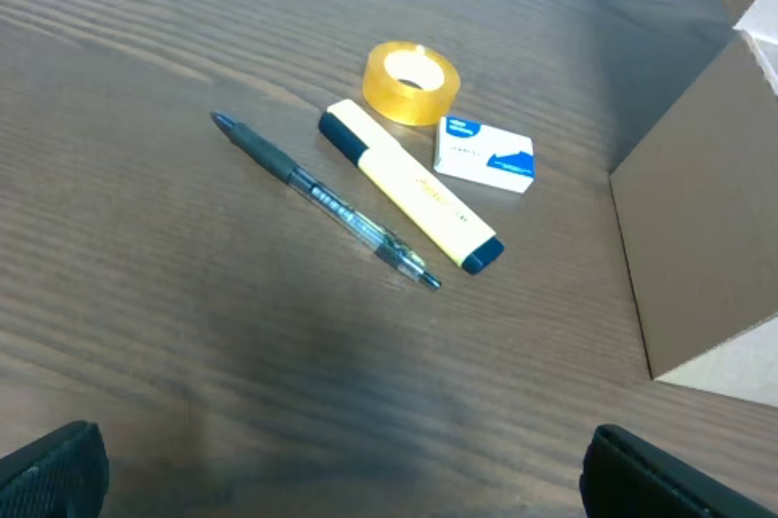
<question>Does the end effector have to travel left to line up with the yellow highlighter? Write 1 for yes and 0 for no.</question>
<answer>0</answer>
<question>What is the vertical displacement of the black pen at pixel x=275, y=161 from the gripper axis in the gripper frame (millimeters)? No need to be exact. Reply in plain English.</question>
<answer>The TCP, moving up or down in the tool frame to center on the black pen, needs to go 7 mm up.</answer>
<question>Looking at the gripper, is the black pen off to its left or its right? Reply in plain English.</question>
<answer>In the photo, the black pen is found to the left of the gripper.</answer>
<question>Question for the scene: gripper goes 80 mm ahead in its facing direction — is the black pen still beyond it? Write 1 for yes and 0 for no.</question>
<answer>1</answer>
